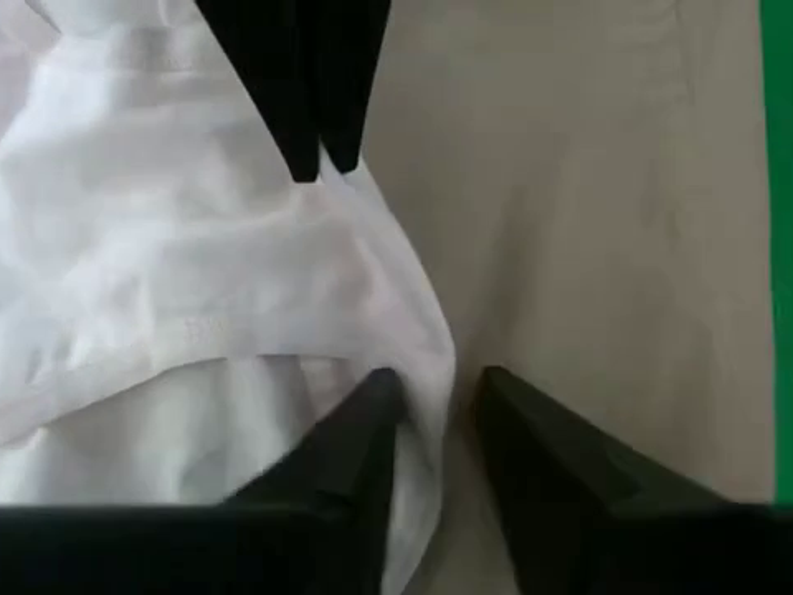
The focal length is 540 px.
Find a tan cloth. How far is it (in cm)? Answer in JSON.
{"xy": [565, 142], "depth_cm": 11.2}
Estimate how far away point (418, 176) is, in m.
0.114
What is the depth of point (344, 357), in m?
0.108
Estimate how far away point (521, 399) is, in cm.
8.8
